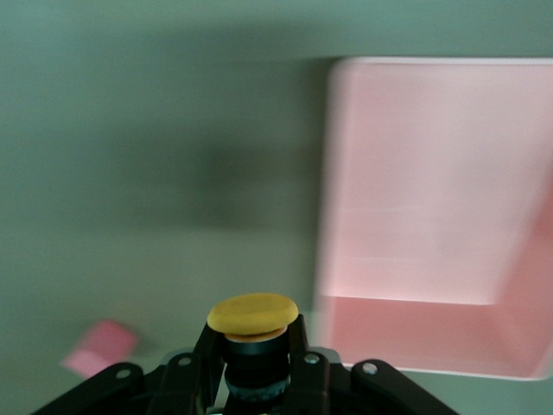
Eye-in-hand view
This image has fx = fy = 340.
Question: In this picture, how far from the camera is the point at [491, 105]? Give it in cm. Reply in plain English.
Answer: Maybe 31.8 cm.

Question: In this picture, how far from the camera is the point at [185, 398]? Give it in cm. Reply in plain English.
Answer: I'd estimate 8.9 cm.

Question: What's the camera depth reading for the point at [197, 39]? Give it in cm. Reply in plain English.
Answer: I'd say 31.5 cm.

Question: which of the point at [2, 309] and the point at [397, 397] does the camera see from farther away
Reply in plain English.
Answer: The point at [2, 309] is the more distant one.

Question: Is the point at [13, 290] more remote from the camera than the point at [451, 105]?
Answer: yes

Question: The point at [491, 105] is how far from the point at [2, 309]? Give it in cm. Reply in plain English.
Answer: 75.3 cm or so.

